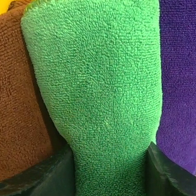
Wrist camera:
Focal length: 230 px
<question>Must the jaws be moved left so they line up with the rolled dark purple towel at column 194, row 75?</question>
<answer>No.</answer>
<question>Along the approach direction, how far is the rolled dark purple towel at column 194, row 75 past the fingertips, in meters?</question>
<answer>Close to 0.032 m.</answer>
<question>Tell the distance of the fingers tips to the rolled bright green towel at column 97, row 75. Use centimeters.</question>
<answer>I estimate 6.1 cm.</answer>
